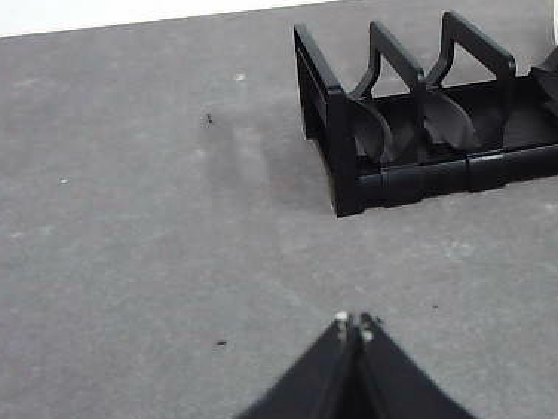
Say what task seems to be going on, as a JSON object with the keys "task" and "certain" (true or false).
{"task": "possibly placing something in or taking something from a black rack", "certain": false}
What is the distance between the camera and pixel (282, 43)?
641 mm
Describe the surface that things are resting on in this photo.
It is a flat, dull grey surface with a few small specks and scuffs.
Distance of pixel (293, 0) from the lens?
758 mm
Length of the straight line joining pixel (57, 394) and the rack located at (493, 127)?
304 mm
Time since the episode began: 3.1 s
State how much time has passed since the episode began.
3.1 s
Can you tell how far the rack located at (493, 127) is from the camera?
437 mm
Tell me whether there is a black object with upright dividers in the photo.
Yes, there is.
